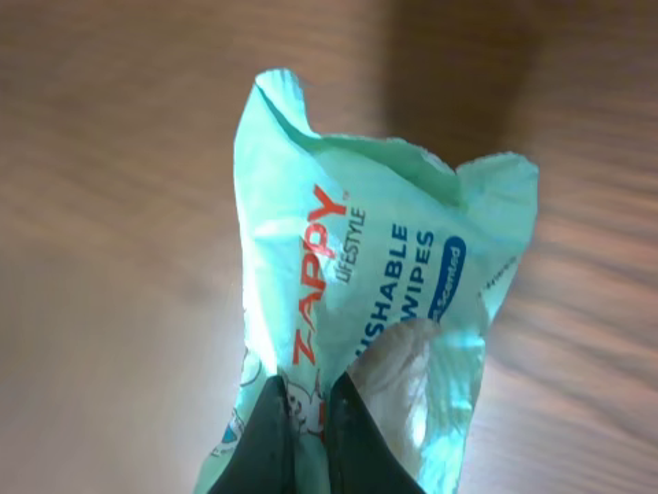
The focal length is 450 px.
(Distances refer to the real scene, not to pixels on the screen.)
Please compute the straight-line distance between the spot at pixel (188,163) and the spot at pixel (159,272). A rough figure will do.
About 5 cm apart.
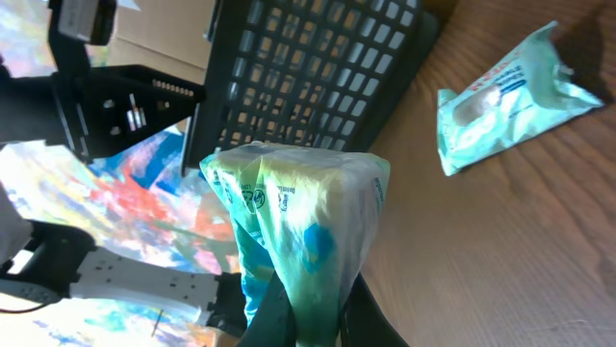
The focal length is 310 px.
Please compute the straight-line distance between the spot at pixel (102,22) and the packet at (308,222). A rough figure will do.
About 29 cm apart.
